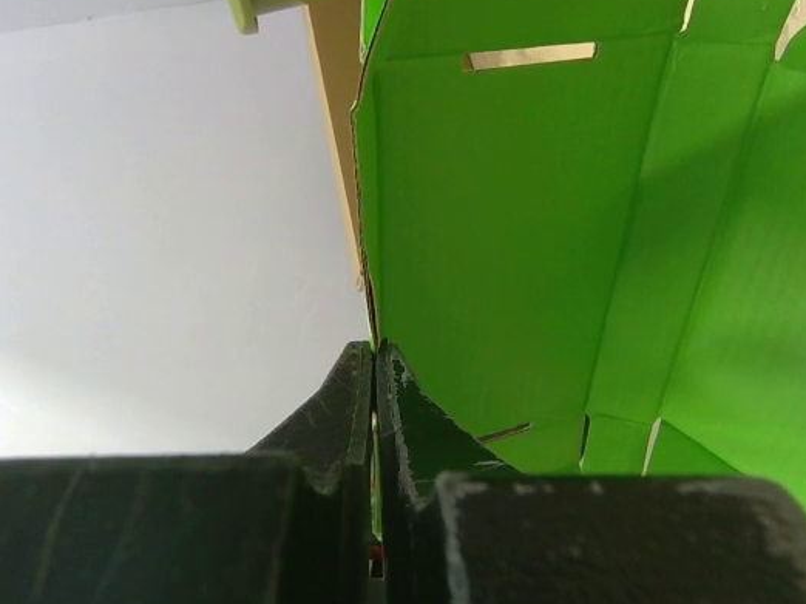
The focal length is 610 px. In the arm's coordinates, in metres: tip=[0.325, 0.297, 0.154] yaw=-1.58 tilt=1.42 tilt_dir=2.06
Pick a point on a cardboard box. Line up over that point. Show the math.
Cardboard box: pixel (610, 196)
Spot straight below the gripper: (799, 281)
Offset right in the picture ≈ -0.031 m
Offset up in the picture ≈ -0.004 m
Picture right, in the arm's axes = (cos(yaw), sin(yaw)) = (cos(-1.58), sin(-1.58)) = (-0.009, -1.000)
Picture up, in the arm's axes = (-sin(yaw), cos(yaw)) = (1.000, -0.009)
Move = offset right * picture right + offset up * picture up = -0.031 * (-0.009, -1.000) + (-0.004) * (1.000, -0.009) = (-0.004, 0.031) m
Target = tip + move = (0.325, 0.297) + (-0.004, 0.031) = (0.321, 0.328) m
Distance to move = sqrt((-0.004)^2 + 0.031^2) = 0.031 m
Lined up before the move (within 0.02 m)? 0.031 >= 0.02, so no
